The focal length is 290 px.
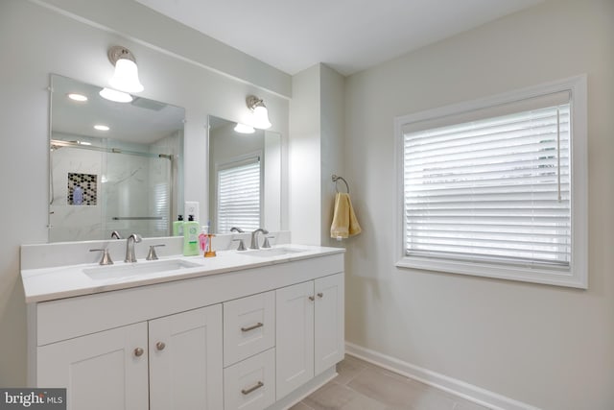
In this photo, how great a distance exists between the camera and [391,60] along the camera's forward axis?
237cm

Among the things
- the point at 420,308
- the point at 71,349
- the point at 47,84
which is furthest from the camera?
the point at 420,308

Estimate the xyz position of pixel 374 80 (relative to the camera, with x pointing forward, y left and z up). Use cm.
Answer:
(247, -57, 105)

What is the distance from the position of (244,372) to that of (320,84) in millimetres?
2125

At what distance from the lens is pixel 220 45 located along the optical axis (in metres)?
2.12

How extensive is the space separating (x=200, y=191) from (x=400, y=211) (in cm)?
149

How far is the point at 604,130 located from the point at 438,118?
868mm

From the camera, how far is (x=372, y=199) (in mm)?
2473

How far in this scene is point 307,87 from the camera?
8.29 feet

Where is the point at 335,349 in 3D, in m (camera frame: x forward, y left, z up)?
(2.12, -0.20, -1.04)

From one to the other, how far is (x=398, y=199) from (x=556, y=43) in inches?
50.6

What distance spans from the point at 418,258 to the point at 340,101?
1496 millimetres

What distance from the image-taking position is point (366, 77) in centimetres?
253

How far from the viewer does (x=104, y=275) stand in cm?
145

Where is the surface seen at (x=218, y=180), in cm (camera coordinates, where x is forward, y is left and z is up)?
(215, 65, 18)

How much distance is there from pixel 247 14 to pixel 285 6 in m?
0.25

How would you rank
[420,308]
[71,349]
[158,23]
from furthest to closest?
1. [420,308]
2. [158,23]
3. [71,349]

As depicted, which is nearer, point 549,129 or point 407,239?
point 549,129

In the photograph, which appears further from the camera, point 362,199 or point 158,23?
point 362,199

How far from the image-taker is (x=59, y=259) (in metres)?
1.45

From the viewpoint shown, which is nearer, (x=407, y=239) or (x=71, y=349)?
(x=71, y=349)

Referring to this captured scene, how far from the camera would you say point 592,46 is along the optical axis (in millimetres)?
1573

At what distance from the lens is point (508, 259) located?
1819mm
